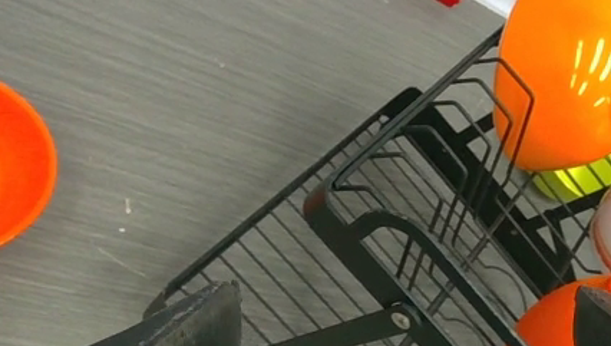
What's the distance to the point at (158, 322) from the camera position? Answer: 11.5 cm
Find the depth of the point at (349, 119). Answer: 56.0 cm
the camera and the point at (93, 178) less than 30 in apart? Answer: yes
